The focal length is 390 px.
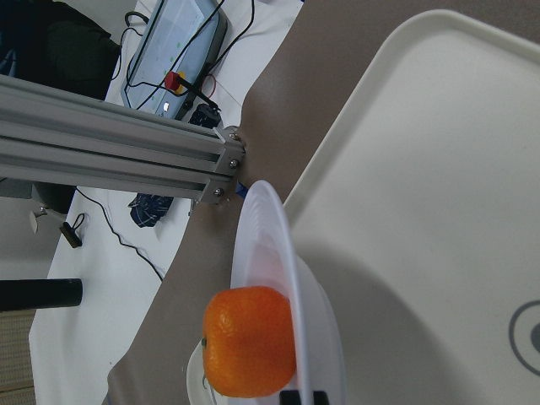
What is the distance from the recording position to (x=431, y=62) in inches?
9.29

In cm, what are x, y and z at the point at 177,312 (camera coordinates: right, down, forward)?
(-10.2, 12.2, 42.7)

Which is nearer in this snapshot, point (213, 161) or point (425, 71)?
point (425, 71)

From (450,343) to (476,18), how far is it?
0.598 ft

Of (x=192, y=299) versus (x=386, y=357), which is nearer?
(x=386, y=357)

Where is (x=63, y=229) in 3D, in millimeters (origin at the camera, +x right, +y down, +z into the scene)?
(-546, 76, 1026)

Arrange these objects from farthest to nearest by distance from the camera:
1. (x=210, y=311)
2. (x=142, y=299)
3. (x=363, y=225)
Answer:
(x=142, y=299) → (x=363, y=225) → (x=210, y=311)

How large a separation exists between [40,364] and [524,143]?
4.695 ft

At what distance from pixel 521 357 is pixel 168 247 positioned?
22.69 inches

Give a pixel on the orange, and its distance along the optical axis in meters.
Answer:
(249, 339), 0.184 meters

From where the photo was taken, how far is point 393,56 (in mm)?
250

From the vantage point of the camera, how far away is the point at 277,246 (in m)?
0.215

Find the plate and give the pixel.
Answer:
(270, 245)

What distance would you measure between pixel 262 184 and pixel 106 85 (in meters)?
0.959

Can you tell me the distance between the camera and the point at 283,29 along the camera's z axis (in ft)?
1.650

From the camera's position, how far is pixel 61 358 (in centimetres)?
106.9

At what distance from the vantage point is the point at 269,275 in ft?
0.826

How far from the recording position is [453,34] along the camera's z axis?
8.95 inches

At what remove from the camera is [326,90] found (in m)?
0.296
